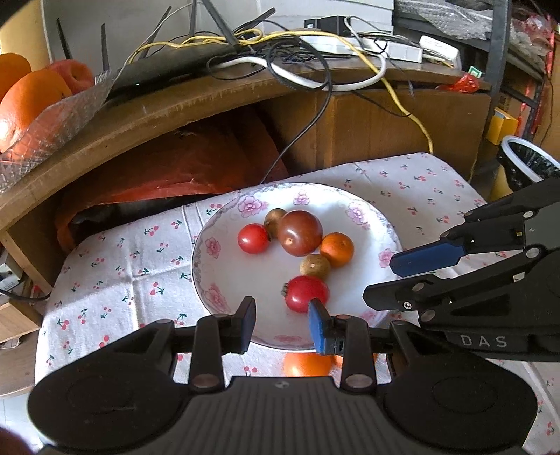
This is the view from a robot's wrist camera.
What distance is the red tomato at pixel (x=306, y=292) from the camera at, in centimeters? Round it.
Somewhere near 19 centimeters.
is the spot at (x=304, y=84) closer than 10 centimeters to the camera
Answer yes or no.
no
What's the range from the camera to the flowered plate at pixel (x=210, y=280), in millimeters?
212 millimeters from the camera.
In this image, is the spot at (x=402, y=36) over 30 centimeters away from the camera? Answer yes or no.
yes
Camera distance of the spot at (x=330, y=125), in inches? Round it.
It's roughly 12 inches from the lens.
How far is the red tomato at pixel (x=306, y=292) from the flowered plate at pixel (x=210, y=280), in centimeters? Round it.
Somewhere around 8 centimeters.
